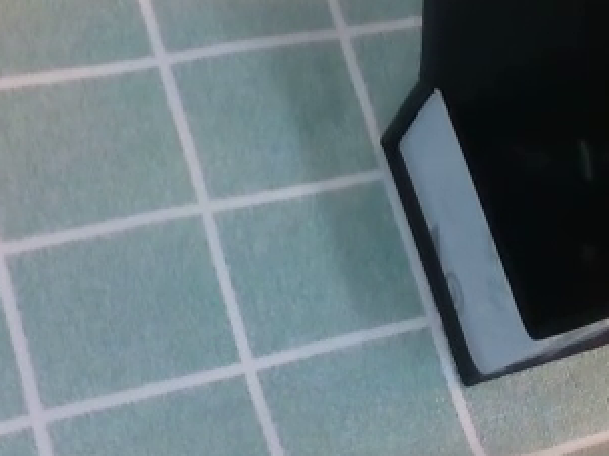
Please report the distance between the lens and the surface at (220, 135).
Options: 65.4 cm | 30.8 cm
30.8 cm
Range to the surface at (308, 258)?
Options: 30.1 cm | 55.0 cm
30.1 cm
Work out how far the surface at (517, 294) is from the surface at (220, 135).
Options: 17.6 cm | 35.2 cm | 4.4 cm | 8.8 cm
8.8 cm
How long would a straight line from the surface at (183, 238) to the surface at (308, 258) be?
Options: 3.1 cm | 4.6 cm
3.1 cm
What is the depth value of the surface at (398, 169)?
Options: 14.7 cm | 7.0 cm | 3.3 cm | 31.0 cm
31.0 cm
What depth would a depth sensor at the camera report for the surface at (366, 246)?
Options: 56.6 cm | 30.5 cm
30.5 cm
How far from the camera would you say the surface at (346, 73) is?
Options: 32.1 cm | 19.7 cm
32.1 cm
